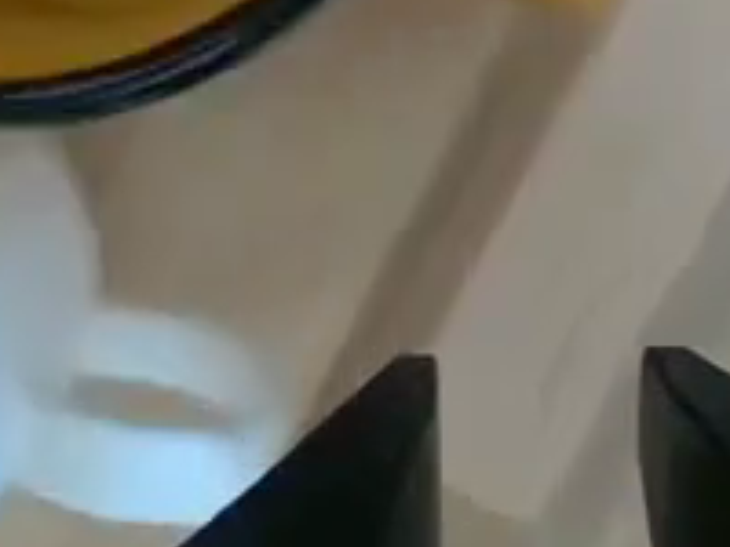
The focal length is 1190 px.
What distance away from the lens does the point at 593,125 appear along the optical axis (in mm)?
272

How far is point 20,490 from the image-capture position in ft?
0.782

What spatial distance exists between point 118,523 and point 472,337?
0.092 m

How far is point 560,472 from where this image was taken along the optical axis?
29.0cm

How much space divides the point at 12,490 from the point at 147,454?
0.027 meters

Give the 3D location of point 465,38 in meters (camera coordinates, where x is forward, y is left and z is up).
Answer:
(0.223, -0.019, 0.045)

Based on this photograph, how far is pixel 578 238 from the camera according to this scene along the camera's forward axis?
27.7 cm

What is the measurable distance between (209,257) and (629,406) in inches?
4.52

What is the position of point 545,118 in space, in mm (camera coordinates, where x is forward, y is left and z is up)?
(271, -42, 36)

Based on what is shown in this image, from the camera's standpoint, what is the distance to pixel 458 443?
28.7 cm

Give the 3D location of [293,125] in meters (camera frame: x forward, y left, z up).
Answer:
(0.226, 0.013, 0.028)

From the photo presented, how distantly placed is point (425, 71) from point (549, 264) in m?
0.073

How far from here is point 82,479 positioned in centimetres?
23.8

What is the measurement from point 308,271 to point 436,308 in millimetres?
57

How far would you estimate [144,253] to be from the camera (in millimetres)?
230

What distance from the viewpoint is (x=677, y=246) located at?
0.278m

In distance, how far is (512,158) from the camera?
27.3 cm

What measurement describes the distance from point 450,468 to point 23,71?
18.1 cm
